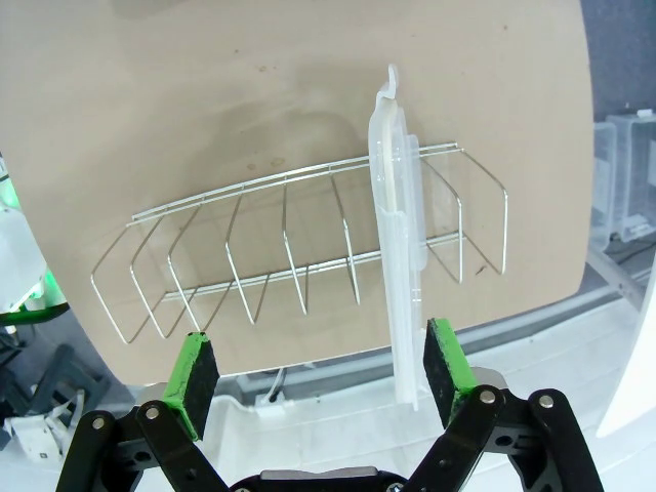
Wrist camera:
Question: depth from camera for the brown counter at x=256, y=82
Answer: 27.5 centimetres.

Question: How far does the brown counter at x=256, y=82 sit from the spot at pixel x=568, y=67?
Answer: 28.3 centimetres.

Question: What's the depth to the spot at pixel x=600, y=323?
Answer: 146.0 centimetres.

